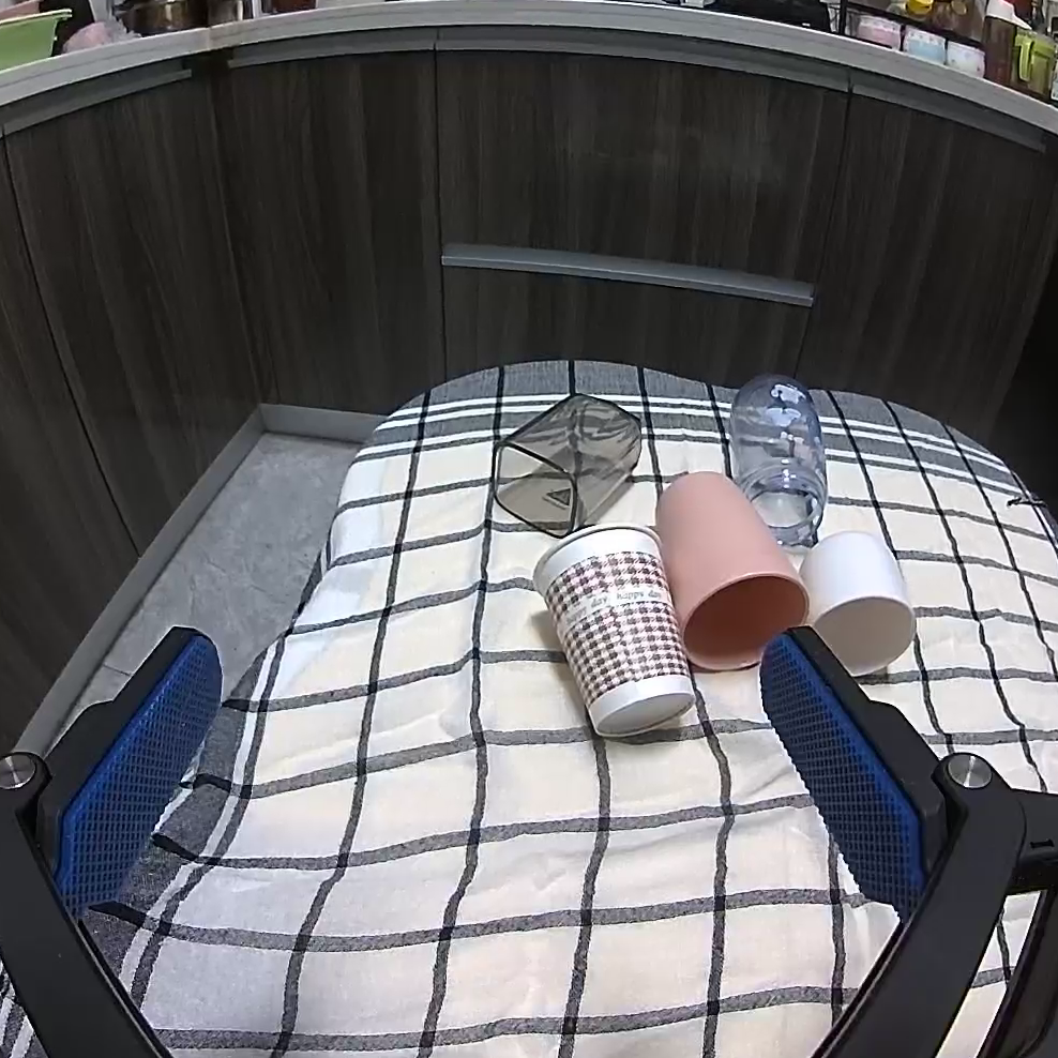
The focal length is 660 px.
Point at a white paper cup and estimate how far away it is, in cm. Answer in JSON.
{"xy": [602, 582], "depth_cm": 31.7}
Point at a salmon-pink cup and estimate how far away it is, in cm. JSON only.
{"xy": [721, 625], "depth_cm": 34.9}
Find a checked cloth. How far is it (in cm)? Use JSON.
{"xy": [405, 887], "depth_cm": 24.4}
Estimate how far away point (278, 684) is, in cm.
33.1
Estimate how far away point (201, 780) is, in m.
0.274
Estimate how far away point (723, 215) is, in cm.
89.2
